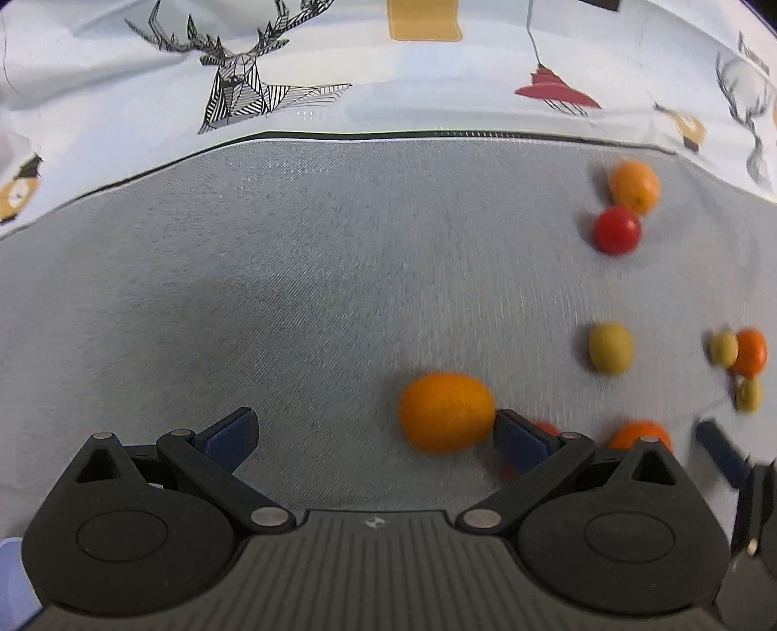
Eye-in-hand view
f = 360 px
The oval orange kumquat at pixel (445,413) is approximately 3.9 cm in width.
From where the picture was taken, the grey cloth at pixel (316,291) is about 16.6 cm away.
The distance from the camera to the oval orange kumquat at pixel (445,413) is 13.3 cm.
